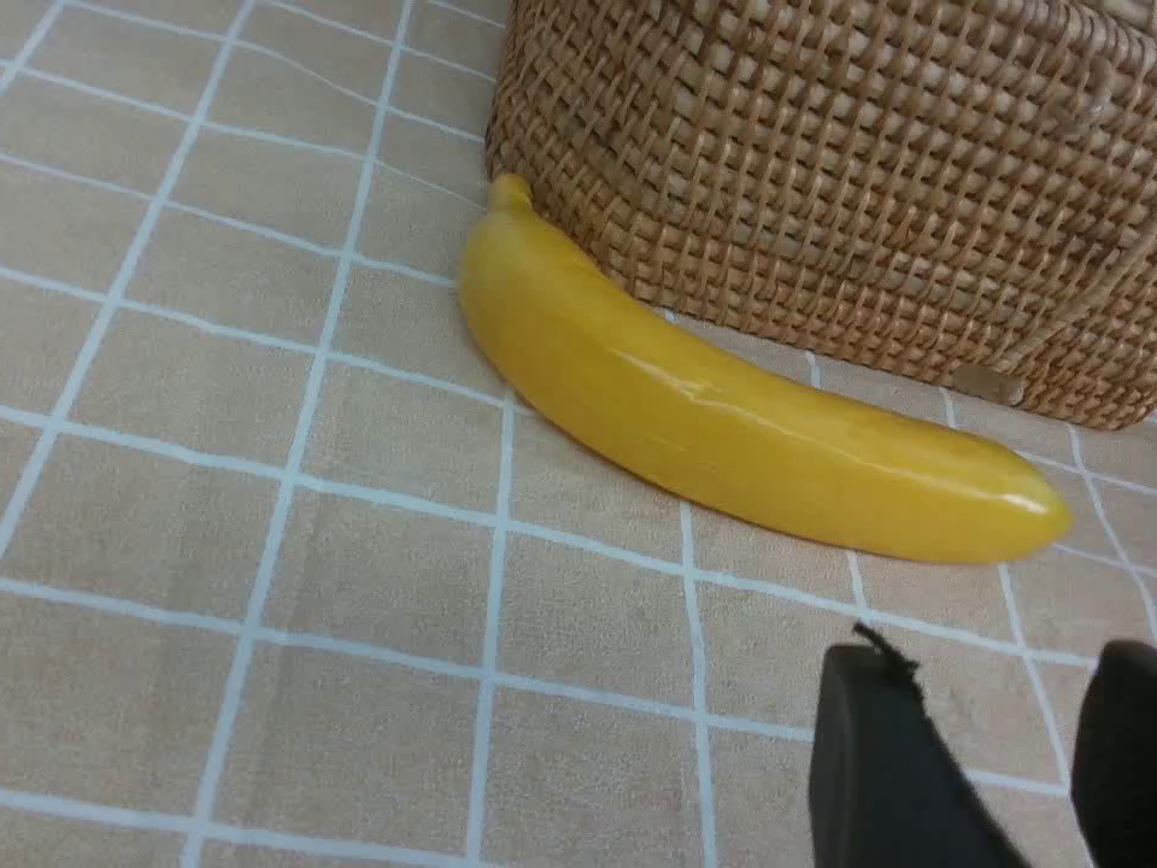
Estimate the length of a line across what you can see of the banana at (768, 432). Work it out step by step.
True size ≈ 16.0 cm
Edges: (462, 262), (1000, 561)
Size in the image = √((1000 − 462)² + (561 − 262)²) = 616 px
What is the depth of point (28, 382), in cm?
23.9
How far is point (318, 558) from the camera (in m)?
0.236
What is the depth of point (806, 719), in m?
0.255
